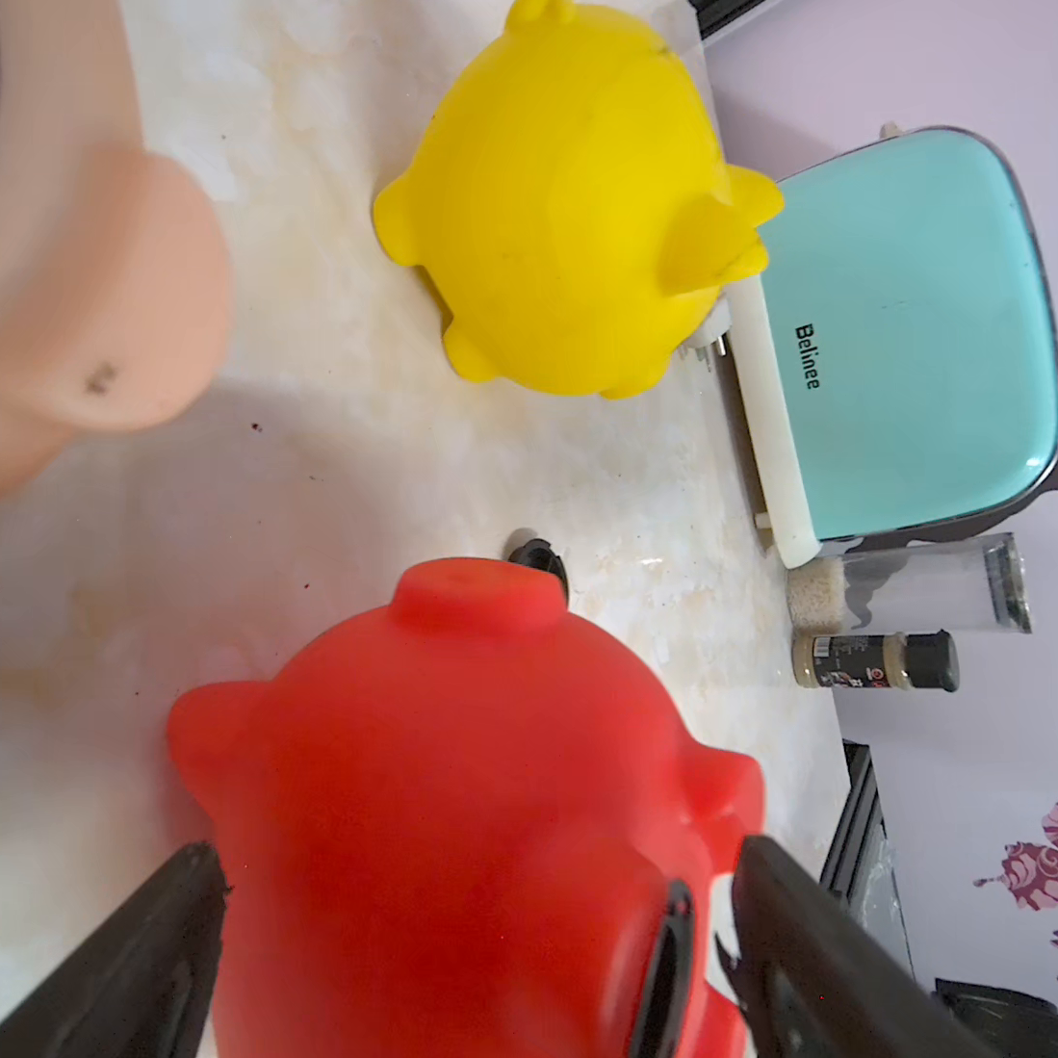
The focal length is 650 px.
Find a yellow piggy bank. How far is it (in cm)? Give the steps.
Position in the image: (570, 206)
Opposite edges: (444, 97), (692, 331)
Size in the image = √((692 − 444)² + (331 − 97)²) = 341 px
Physical size ≈ 10.5 cm
Depth = focal length × physical size ÷ size in the image = 650 × 10.5 ÷ 341 = 20.0 cm
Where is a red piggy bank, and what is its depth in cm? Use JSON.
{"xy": [479, 823], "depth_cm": 9.6}
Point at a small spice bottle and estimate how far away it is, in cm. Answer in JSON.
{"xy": [903, 659], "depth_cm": 47.8}
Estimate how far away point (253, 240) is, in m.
0.19
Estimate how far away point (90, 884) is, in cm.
13.3
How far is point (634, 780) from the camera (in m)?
0.11
